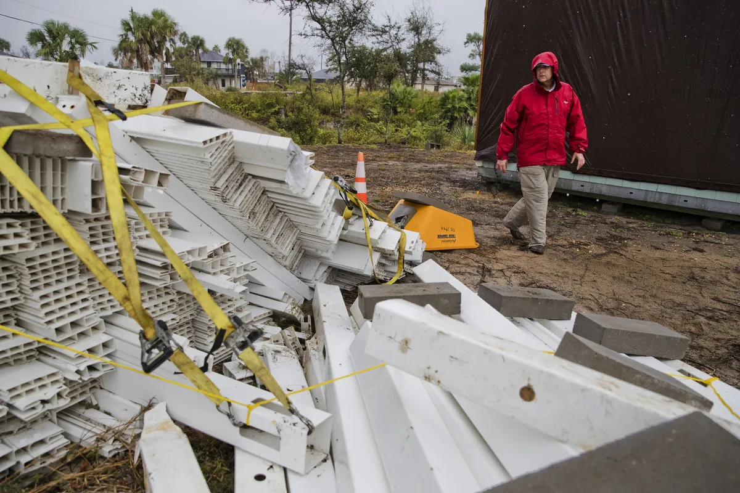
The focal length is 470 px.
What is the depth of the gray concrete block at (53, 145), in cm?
182.8
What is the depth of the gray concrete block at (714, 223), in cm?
726.2
